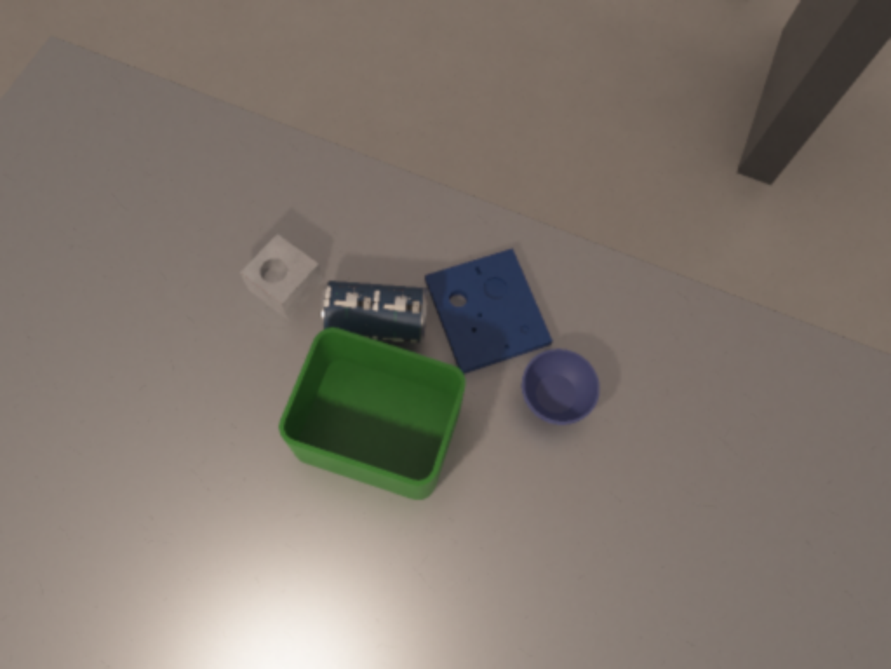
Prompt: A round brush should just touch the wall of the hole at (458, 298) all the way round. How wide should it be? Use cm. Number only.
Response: 2

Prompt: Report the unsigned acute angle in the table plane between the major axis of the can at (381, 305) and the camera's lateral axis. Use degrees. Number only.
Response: 4

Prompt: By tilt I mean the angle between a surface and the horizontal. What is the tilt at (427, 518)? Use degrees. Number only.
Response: 0

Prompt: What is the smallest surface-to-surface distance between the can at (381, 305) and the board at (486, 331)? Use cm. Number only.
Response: 1

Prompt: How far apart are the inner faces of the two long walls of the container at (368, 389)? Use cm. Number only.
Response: 12

